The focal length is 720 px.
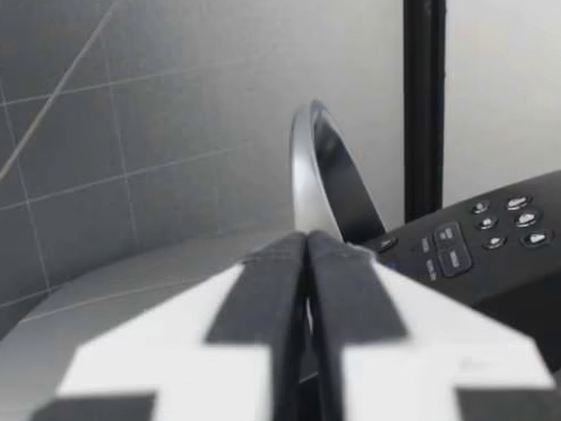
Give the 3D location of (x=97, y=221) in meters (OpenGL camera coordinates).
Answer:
(-0.093, -0.006, -0.373)

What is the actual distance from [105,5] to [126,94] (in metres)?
0.04

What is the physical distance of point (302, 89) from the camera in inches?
16.27

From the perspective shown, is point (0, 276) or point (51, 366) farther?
point (0, 276)

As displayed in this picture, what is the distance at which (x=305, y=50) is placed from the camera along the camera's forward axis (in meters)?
0.41

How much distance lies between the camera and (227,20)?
0.38m

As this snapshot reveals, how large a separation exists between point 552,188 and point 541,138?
0.28 m

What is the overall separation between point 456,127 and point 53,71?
0.26 metres

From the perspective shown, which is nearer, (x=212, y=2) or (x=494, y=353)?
(x=494, y=353)

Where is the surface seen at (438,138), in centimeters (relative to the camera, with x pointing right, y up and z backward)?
(10.1, 4.6, -46.0)

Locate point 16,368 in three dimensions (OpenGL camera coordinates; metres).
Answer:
(-0.101, -0.061, -0.282)

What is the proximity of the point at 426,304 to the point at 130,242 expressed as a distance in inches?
12.64

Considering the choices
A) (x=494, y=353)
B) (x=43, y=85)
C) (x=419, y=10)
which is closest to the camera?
(x=494, y=353)

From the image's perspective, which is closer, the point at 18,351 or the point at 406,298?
the point at 406,298

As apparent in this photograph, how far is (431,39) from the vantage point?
42.9 centimetres

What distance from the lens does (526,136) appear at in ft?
1.68

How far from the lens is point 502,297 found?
21.7 centimetres

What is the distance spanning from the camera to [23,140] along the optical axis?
0.34 m

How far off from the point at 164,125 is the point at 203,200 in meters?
0.05

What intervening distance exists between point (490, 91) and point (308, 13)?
15.1 cm

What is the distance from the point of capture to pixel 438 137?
0.46 metres

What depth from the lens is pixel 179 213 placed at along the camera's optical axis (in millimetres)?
397

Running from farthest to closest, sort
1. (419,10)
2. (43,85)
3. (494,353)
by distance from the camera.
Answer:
(419,10), (43,85), (494,353)
